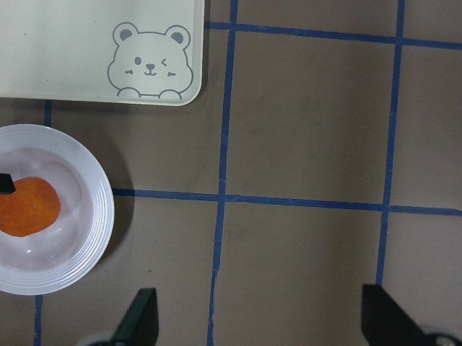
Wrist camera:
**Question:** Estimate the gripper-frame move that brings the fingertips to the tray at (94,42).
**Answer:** 20.3 centimetres left / 20.9 centimetres up / 31.8 centimetres forward

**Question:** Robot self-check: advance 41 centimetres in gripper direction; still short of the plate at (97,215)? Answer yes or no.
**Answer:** no

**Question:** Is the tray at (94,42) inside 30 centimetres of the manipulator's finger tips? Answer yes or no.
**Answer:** no

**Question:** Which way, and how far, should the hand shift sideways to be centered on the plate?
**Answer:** 19.5 centimetres left

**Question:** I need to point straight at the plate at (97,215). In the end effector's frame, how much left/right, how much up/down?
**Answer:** 19.5 centimetres left / 2.6 centimetres down

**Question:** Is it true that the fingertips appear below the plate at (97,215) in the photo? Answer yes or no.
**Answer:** yes

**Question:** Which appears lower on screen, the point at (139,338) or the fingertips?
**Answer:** the point at (139,338)

